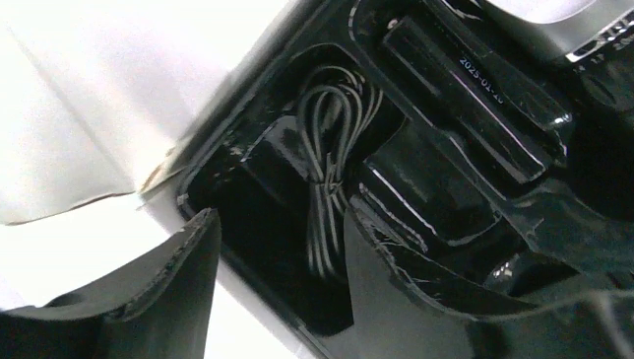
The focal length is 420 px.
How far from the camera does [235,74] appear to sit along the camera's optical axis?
5.73 inches

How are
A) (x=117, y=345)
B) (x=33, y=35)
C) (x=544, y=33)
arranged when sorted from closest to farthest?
(x=117, y=345)
(x=544, y=33)
(x=33, y=35)

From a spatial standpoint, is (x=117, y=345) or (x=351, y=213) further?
(x=351, y=213)

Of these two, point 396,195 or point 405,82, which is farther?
point 396,195

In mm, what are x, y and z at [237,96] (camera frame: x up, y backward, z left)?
(31, -157, 30)

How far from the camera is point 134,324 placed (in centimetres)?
6.2

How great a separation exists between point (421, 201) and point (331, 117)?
0.179ft

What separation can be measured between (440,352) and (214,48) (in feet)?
0.394

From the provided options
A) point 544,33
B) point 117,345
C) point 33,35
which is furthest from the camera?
point 33,35

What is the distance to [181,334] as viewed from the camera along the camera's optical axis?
89 millimetres

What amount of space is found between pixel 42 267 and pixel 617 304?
0.416 m

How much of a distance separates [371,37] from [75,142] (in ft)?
0.430

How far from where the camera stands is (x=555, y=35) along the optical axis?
122mm

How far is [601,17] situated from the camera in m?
0.116

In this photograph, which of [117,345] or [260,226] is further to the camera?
[260,226]

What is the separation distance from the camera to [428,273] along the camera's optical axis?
8.9cm

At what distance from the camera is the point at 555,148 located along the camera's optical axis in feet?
0.439

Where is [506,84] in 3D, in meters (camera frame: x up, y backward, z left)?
(0.028, -0.129, -0.056)

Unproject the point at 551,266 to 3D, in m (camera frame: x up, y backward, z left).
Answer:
(-0.031, -0.156, -0.082)

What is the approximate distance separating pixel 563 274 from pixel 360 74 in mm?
102

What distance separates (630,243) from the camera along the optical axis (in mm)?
136

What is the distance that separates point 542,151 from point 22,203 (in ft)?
0.595

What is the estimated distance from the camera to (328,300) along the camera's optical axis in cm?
20.2
